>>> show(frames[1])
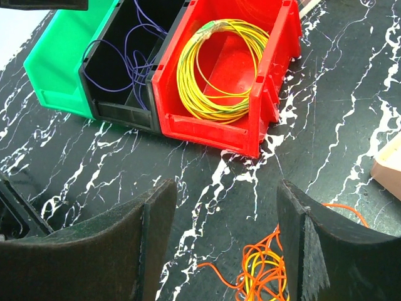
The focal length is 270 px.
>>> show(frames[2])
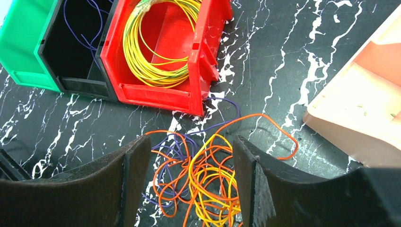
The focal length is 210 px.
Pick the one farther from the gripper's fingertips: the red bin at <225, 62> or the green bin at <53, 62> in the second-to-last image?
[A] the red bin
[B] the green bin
B

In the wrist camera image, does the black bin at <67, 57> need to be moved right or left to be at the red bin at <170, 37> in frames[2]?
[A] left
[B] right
B

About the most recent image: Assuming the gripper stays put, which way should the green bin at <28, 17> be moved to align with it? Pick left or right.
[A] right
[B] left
A

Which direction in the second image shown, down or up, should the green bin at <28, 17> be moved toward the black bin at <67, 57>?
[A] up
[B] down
B

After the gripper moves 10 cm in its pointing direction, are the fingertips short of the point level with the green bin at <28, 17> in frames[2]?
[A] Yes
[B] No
A

